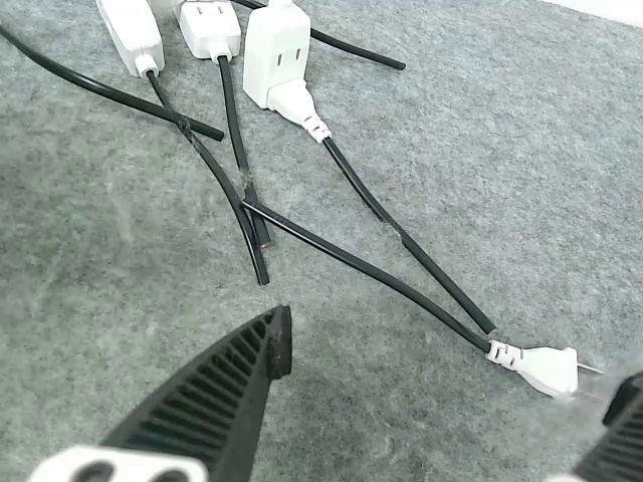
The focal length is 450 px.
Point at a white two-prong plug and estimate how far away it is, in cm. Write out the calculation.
Position in the image: (550, 369)
Endpoints: (491, 340), (578, 379)
Span in the image = sqrt((578 - 491)^2 + (379 - 340)^2) = 95 px
Real span ≈ 4.1 cm
Distance from the camera = focal length * real span / span in the image = 450 * 4.1 / 95 = 19.4 cm
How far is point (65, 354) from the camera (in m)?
0.167
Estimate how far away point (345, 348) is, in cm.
19.3
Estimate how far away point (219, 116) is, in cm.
24.3
